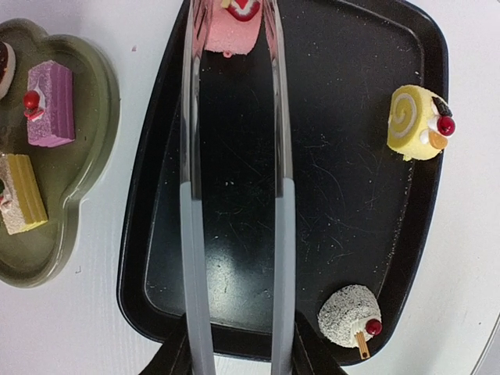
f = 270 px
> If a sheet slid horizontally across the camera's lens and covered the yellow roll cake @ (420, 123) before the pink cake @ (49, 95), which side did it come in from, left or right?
right
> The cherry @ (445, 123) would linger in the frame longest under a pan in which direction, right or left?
right
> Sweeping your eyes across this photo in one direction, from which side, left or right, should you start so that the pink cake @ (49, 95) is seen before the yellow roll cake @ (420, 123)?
left
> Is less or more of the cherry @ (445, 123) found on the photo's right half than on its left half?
more
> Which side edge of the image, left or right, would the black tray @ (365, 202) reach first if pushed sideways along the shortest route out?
right
